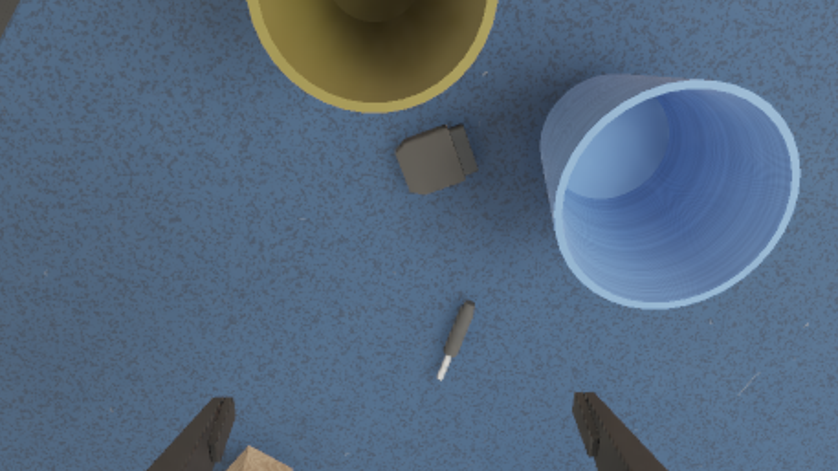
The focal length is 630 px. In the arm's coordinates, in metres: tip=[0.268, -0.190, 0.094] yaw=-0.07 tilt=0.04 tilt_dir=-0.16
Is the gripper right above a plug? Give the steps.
Plug: at (437, 158)
Going straight down, the gripper lands at: (390, 178)
Error right in the image: about 0.021 m
Error up in the image: about 0.013 m
Image right, in the arm's axes = (cos(yaw), sin(yaw)) = (cos(-0.07), sin(-0.07)) = (0.998, -0.070)
Image up, in the arm's axes = (-sin(yaw), cos(yaw)) = (0.070, 0.998)
Move = error right * image right + error up * image up = 0.021 * (0.998, -0.070) + 0.013 * (0.070, 0.998) = (0.022, 0.012) m
Target = tip + move = (0.268, -0.190) + (0.022, 0.012) = (0.290, -0.178) m
Distance to move = sqrt(0.022^2 + 0.012^2) = 0.025 m
Lined up (within 0.02 m)? 0.025 >= 0.02, so no
